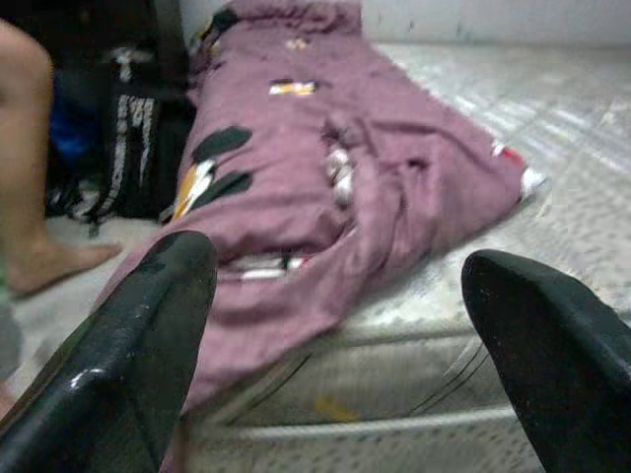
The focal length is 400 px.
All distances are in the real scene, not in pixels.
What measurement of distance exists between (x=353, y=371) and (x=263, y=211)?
143mm

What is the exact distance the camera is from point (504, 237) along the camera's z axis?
15.69 inches

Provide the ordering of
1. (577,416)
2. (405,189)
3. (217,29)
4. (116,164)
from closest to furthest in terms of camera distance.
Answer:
(577,416) < (405,189) < (116,164) < (217,29)

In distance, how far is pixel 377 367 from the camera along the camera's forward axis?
283 millimetres

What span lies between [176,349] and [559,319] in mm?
67

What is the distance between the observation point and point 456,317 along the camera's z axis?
30.5 cm

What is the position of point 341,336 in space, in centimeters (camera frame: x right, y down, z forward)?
(1.7, 7.2, 28.0)

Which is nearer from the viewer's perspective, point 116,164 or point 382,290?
point 382,290

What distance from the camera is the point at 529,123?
2.383ft

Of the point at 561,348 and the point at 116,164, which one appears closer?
the point at 561,348

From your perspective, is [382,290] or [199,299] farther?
[382,290]

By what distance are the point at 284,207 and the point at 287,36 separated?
3.519 feet

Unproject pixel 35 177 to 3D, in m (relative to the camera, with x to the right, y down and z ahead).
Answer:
(-0.575, -0.116, 0.812)

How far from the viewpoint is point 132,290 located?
0.068 metres

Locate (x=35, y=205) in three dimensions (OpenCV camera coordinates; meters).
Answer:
(-0.584, -0.060, 0.824)

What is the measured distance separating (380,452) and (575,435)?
0.279 metres

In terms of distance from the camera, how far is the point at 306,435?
0.941ft

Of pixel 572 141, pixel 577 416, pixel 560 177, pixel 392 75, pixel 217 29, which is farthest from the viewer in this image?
pixel 217 29

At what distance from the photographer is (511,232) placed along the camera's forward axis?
41.0 centimetres

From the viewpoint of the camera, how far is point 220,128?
0.591 m

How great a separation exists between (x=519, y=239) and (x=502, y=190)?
5.5cm

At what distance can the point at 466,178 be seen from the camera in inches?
15.26

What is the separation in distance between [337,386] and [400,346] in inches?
2.10
